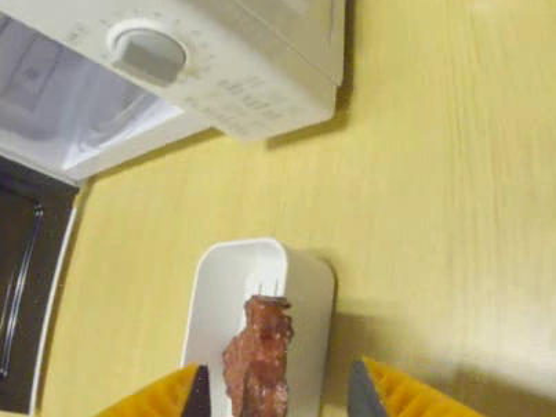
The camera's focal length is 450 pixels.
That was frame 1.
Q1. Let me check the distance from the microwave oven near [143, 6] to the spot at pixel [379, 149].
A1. Straight line: 16.2 cm.

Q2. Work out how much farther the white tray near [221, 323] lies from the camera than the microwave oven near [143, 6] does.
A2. 7.1 cm, approximately.

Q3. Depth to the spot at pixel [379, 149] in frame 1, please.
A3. The spot at pixel [379, 149] in frame 1 sits about 26.1 cm away.

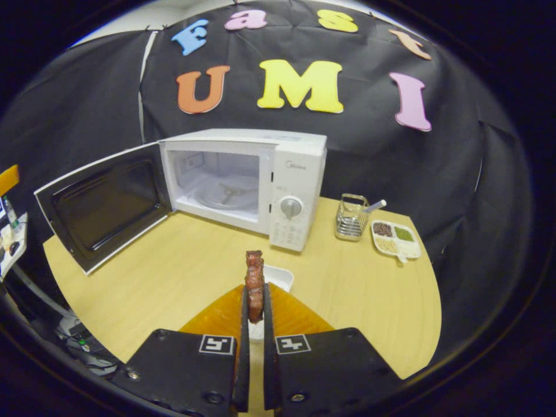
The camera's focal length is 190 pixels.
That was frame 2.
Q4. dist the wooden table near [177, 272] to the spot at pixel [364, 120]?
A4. Close to 80.4 cm.

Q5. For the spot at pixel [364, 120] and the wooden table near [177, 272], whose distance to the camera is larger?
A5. The spot at pixel [364, 120] is more distant.

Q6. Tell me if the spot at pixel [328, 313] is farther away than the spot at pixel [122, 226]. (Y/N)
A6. N

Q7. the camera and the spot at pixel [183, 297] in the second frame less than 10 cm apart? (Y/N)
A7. N

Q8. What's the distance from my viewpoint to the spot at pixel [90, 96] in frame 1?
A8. That's 53.0 cm.

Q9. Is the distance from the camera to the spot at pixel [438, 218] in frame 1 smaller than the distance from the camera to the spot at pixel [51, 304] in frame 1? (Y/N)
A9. Y

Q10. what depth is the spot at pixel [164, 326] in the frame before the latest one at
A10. Estimated at 34.1 cm.

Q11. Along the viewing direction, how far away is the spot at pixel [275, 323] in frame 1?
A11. It's about 15.2 cm away.

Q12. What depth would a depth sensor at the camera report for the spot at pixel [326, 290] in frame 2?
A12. Close to 32.6 cm.

